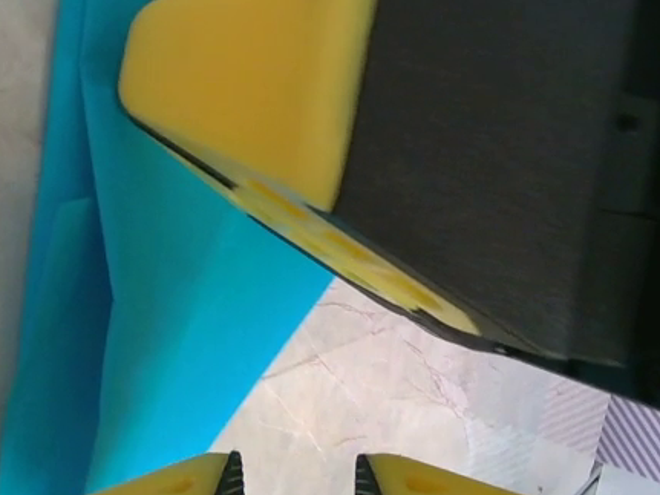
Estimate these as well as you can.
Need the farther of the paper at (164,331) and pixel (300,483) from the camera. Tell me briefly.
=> Pixel (300,483) is farther.
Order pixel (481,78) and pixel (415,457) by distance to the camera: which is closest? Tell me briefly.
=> The nearer one is pixel (481,78).
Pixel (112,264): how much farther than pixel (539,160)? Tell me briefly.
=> 3.1 cm.
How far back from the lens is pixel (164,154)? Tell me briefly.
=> The camera is 10.7 cm from pixel (164,154).
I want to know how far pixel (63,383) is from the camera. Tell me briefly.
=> It's roughly 9.9 cm from the lens.
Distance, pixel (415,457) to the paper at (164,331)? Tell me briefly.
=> Best guess: 14.9 cm.
